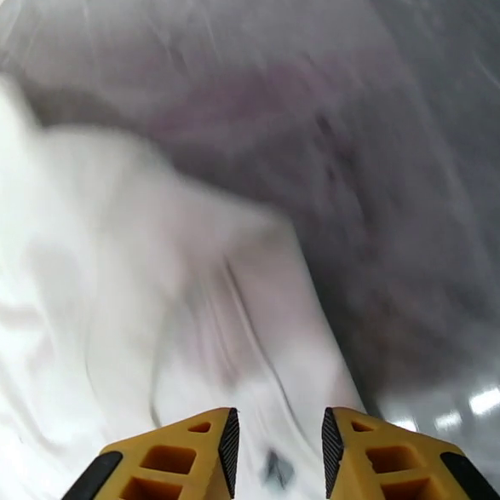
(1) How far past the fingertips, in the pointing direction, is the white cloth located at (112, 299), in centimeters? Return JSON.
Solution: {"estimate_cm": 3.6}
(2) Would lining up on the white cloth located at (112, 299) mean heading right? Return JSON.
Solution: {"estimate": false}
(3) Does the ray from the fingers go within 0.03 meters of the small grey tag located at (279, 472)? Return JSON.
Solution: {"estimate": false}
